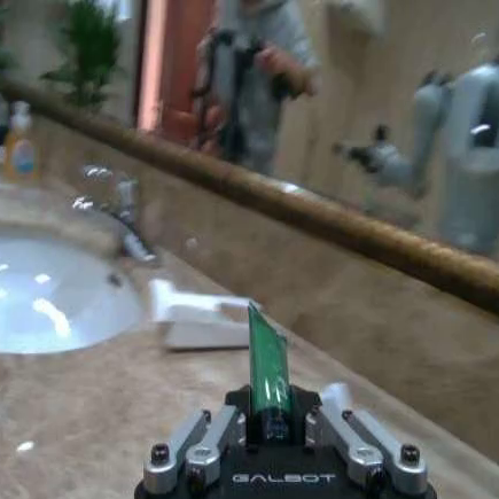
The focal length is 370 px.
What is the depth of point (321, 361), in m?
0.557
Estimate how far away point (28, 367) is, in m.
0.410
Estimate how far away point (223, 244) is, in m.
0.695
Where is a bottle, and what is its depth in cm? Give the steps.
Position in the image: (21, 154)
Opposite edges: (5, 142), (33, 142)
Apparent size = 33 - 5 = 28 px
Actual size ≈ 7.7 cm
Distance = focal length * actual size / apparent size = 370 * 7.7 / 28 = 101.8 cm
